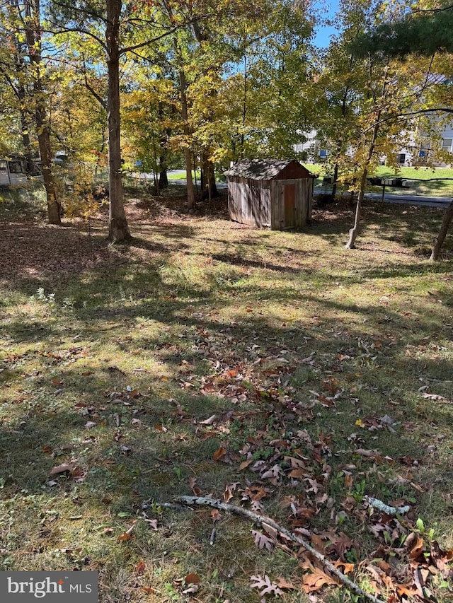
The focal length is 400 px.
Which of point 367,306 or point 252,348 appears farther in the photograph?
point 367,306

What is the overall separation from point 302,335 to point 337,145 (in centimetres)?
1260

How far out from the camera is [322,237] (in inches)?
603

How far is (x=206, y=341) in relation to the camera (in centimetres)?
587

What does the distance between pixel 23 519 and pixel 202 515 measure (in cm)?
123

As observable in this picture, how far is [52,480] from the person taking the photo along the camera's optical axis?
311cm

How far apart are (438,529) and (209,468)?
168 centimetres

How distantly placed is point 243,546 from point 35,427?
230 cm

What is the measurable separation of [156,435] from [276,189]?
14.0 metres

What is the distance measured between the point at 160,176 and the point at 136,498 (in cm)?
2714

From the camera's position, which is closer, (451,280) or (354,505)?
(354,505)

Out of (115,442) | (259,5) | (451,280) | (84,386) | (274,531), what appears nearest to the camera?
(274,531)

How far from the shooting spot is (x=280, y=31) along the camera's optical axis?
17578mm

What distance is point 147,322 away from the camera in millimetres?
6801

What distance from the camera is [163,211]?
66.8 feet

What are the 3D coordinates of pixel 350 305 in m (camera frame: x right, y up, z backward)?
(2.25, -0.06, -7.28)

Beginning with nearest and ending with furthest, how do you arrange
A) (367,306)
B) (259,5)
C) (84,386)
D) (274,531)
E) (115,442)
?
1. (274,531)
2. (115,442)
3. (84,386)
4. (367,306)
5. (259,5)

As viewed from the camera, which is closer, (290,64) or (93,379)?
(93,379)

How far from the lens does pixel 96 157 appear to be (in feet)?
49.3

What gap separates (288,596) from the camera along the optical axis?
2.27 metres

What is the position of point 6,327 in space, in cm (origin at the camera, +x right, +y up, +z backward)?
(-382, -45, -693)

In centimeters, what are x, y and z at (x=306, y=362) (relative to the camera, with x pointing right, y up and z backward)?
(102, -77, -507)

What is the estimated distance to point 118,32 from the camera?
1118cm
